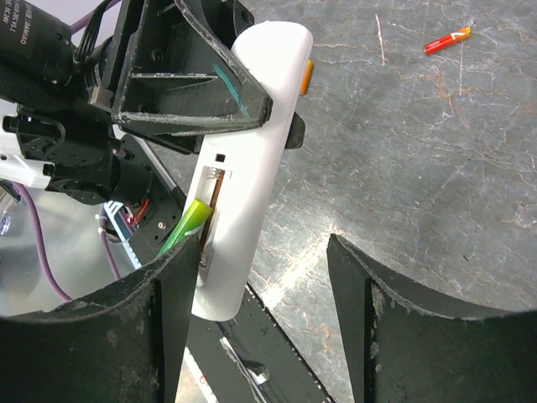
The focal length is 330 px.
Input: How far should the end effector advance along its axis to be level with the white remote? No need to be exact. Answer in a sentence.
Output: It's 3 cm.
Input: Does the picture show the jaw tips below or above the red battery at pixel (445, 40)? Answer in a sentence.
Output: In the picture, the jaw tips are below the red battery at pixel (445, 40).
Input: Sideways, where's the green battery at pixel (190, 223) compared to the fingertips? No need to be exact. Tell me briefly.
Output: Approximately 3 cm to the left.
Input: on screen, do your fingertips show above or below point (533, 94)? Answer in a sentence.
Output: In the photo, the fingertips are below point (533, 94).
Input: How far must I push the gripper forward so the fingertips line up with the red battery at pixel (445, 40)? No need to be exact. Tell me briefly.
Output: Close to 26 cm.
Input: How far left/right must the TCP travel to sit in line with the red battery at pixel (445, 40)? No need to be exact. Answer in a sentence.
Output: It comes to 19 cm to the right.
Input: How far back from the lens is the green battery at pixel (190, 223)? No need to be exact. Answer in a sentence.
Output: It's roughly 15 cm from the lens.
